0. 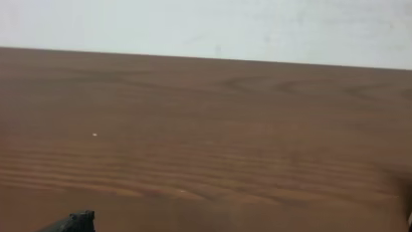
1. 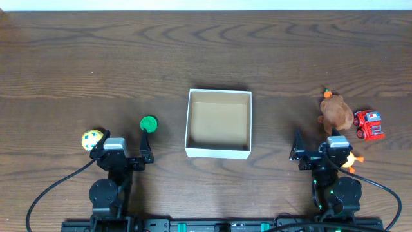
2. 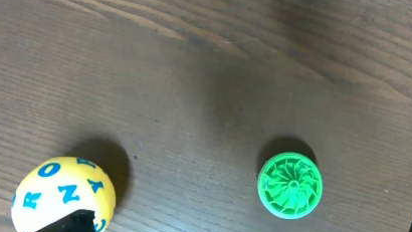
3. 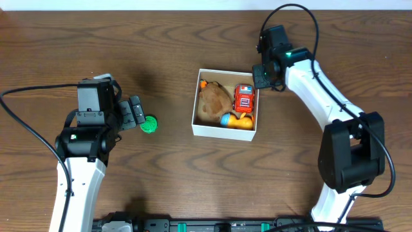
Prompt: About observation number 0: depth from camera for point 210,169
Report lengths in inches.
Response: The camera sees point 210,169 at a depth of 14.2 inches.

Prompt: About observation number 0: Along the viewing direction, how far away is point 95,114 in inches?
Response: The camera sees point 95,114 at a depth of 18.1 inches.

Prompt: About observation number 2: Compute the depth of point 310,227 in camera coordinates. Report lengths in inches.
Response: Point 310,227 sits 10.6 inches from the camera.

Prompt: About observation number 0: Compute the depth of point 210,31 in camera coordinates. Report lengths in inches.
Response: Point 210,31 lies at roughly 22.7 inches from the camera.

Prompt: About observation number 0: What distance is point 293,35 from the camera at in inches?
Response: Point 293,35 has a depth from the camera of 22.1 inches.

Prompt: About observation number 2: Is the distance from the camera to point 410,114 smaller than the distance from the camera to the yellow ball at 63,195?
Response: no

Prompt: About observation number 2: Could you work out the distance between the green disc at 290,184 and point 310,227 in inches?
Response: distance from the green disc at 290,184 to point 310,227 is roughly 2.1 inches

